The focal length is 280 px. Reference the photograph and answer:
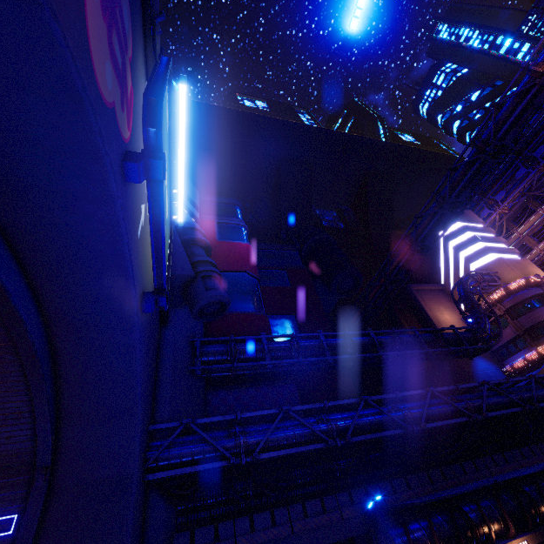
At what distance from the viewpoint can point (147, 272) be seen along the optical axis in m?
11.1

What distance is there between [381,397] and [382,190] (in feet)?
233

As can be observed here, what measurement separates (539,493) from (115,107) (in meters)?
27.7

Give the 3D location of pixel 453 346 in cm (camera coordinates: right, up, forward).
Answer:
(1885, -774, 2861)

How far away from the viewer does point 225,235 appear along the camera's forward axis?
33.5 m

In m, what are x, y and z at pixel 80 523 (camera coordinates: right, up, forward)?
(-5.92, -7.79, 8.62)

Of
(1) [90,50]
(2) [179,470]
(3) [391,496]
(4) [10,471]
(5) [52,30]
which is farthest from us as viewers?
(3) [391,496]

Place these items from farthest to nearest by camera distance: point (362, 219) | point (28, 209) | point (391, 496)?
1. point (362, 219)
2. point (391, 496)
3. point (28, 209)

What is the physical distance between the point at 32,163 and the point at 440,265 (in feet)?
171

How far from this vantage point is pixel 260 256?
44.6m

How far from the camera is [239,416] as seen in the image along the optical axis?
14.1 meters

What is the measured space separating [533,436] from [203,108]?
74.2m

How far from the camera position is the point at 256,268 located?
30.9 m

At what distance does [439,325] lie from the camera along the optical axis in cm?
3772

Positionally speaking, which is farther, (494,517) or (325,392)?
(325,392)

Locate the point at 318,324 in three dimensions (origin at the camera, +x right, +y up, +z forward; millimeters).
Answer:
(6168, -6940, 36959)

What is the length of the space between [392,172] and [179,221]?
7795 centimetres

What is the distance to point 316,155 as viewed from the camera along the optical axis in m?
69.6

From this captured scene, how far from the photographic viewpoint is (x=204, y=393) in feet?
62.4

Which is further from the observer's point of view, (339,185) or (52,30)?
(339,185)

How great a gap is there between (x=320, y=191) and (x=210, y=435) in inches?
2834

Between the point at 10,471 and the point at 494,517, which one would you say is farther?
the point at 494,517

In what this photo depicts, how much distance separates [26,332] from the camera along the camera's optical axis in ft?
24.5
